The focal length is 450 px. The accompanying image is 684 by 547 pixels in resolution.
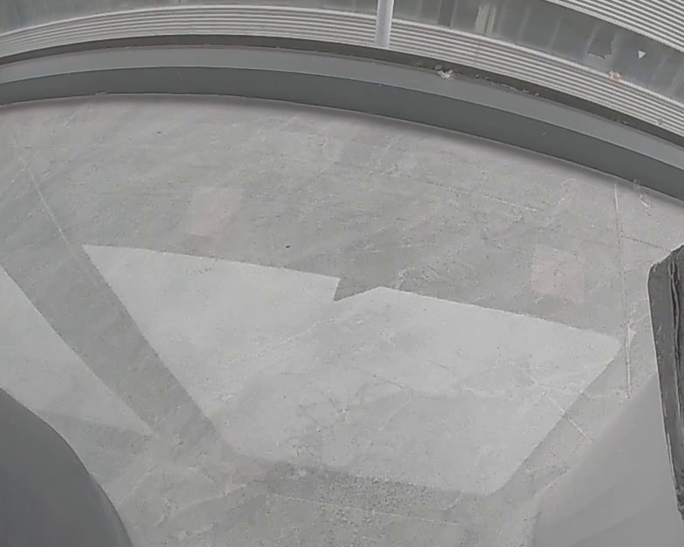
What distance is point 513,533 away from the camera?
0.268 m

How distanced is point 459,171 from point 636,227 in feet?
0.729

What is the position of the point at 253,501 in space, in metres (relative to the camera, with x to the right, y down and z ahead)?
(-0.072, 0.153, 0.307)

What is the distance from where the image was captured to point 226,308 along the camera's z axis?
41.7 cm

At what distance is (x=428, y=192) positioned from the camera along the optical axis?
50.0 cm

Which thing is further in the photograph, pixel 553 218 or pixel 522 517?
pixel 553 218

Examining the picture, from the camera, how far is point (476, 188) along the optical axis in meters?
0.506

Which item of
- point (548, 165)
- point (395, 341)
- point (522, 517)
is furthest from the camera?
point (548, 165)

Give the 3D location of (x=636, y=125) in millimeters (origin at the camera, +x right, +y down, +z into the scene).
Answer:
(382, -236, 555)

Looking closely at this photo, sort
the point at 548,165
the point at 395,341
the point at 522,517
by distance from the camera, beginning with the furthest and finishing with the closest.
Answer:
the point at 548,165, the point at 395,341, the point at 522,517

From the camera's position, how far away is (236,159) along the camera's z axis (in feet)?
1.785

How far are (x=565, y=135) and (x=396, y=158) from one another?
0.227 metres

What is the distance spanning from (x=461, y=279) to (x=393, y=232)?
85mm

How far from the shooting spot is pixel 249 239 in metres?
0.465

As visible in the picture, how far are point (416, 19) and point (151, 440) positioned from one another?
1.922 ft

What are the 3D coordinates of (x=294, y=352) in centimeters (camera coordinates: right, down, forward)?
(-4.0, 6.2, 38.4)

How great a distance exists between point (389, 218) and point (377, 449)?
24.1 centimetres

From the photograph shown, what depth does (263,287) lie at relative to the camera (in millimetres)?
427

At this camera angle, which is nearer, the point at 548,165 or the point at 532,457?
the point at 532,457

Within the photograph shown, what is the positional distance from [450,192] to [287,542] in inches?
14.89

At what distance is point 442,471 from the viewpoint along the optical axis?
1.010 feet

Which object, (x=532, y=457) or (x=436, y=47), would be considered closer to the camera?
(x=532, y=457)

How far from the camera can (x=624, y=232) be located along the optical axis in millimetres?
470
